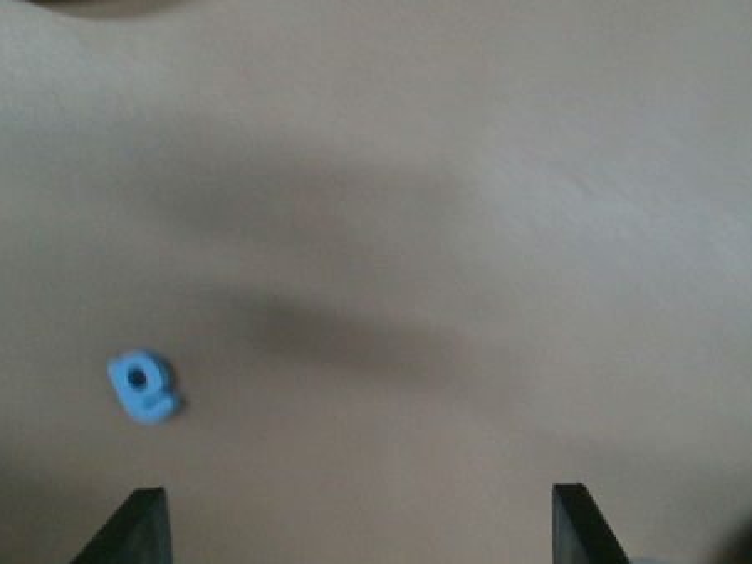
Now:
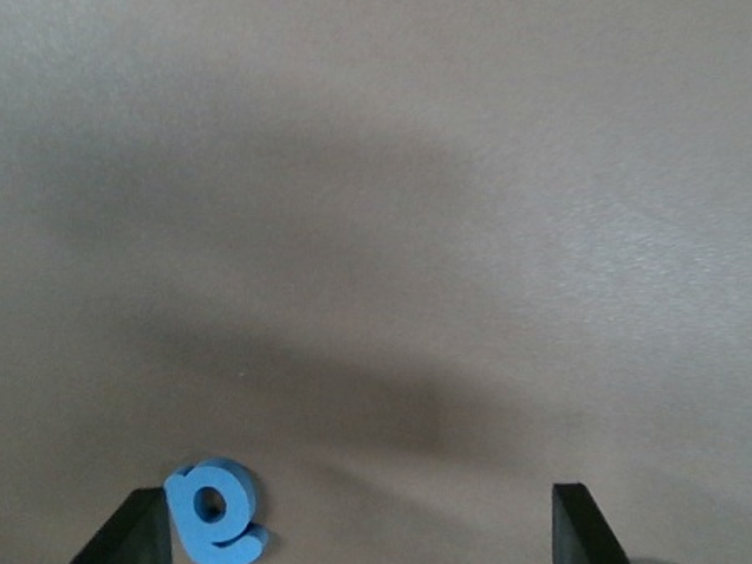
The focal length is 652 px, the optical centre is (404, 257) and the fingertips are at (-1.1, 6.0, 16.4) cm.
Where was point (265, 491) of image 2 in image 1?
[174, 370]
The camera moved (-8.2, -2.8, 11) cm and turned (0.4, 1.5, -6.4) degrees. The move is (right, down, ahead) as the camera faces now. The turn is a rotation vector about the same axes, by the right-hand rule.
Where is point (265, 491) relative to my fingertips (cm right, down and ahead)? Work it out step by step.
In image 1: (174, 370)
Lens distortion: small
Corrected for the turn = (174, 370) rotated by (-0.4, -1.5, 6.4) degrees = (143, 348)
Shift in y = 348 - 491 = -143 px
Pixels from centre = 348 - 257 = 91 px
Depth = (focal length · move down - pixels from centre · move ahead) / shift = (652 · (-2.8) - 91 · 11) / (-143) = (-1825.6 - 1001) / (-143) = -2826.6 / (-143) = 19.8 cm
Right of the camera = (x - centre x) · depth / focal length = (265 - 404) · 19.8 / 652 = -4.2 cm
Down from the camera = (y - centre y) · depth / focal length = (491 - 257) · 19.8 / 652 = 7.1 cm
From the fingertips = (right, down, depth) - fingertips = (-4.2, 7.1, 19.8) - (-1.1, 6.0, 16.4) = (-3.1, 1.1, 3.4) cm
Between the fingers? no
